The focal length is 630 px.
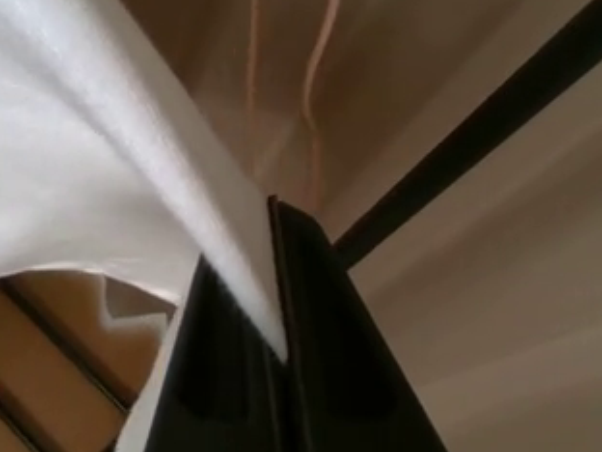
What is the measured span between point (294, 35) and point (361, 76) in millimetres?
90

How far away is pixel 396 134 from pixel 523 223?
0.491 feet

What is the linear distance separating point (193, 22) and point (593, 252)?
1.675ft

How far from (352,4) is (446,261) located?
303 millimetres

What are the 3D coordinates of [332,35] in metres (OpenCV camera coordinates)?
(0.029, -0.189, 0.638)

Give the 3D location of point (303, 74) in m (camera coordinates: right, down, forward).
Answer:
(0.001, -0.164, 0.690)

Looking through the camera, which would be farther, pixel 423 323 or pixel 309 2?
pixel 423 323

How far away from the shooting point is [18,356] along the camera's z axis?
3.788 ft

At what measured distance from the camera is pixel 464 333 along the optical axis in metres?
0.76

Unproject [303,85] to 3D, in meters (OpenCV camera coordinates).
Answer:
(0.001, -0.154, 0.700)

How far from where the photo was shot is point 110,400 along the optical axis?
1.19 m

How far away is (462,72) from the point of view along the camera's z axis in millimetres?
568

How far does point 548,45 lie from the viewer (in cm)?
34.6

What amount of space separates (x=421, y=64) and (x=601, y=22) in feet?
0.90

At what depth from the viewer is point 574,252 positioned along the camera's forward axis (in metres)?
0.61

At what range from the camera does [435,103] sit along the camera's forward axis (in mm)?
602

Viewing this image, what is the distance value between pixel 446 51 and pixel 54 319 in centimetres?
96.8

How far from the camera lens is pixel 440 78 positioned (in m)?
0.58

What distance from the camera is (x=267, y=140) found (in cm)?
79.1
